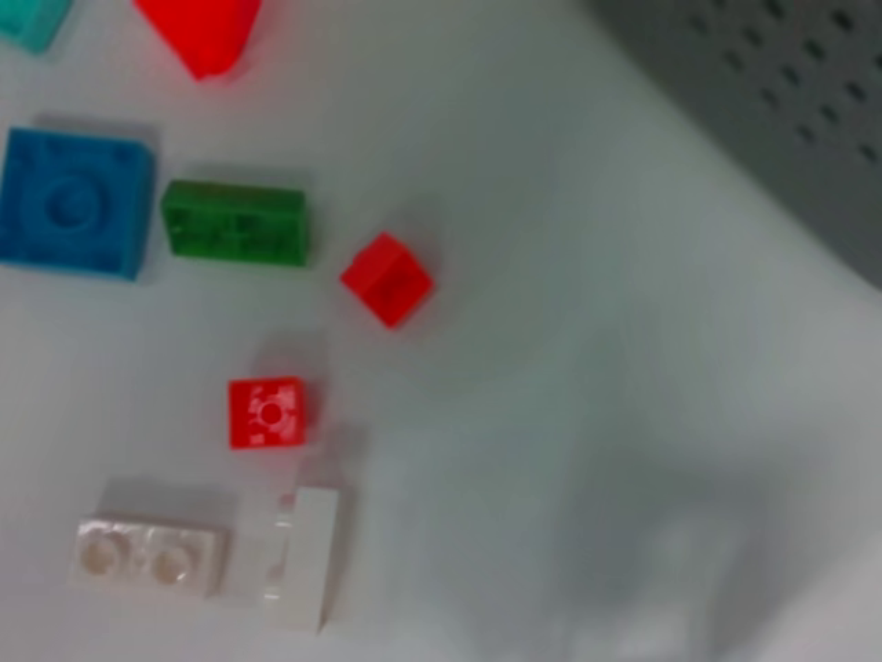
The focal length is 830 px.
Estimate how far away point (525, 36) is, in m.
0.212
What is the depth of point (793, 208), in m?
0.193
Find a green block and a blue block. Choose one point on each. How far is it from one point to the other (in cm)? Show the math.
Green block: at (218, 221), depth ≈ 19.5 cm
Blue block: at (77, 193), depth ≈ 19.6 cm
Gap across the image ≈ 3.3 cm
Depth gap = 19.6 - 19.5 = 0.1 cm
Distance = sqrt(gap across the image^2 + depth gap^2) = sqrt(3.3^2 + 0.1^2) = 3.3 cm
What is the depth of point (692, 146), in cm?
20.8
